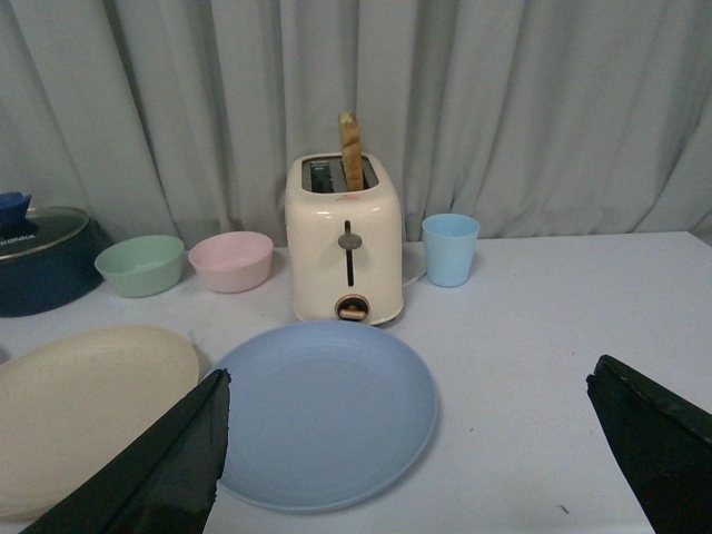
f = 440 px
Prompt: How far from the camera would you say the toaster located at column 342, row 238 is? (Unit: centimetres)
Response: roughly 45.6 cm

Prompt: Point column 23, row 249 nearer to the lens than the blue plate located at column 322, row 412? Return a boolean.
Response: false

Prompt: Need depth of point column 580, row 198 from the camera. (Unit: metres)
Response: roughly 0.694 m

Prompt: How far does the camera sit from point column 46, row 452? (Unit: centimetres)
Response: roughly 39.3 cm

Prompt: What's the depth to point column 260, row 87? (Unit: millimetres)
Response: roughly 567 mm

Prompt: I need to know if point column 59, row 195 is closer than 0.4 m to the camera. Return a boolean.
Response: false

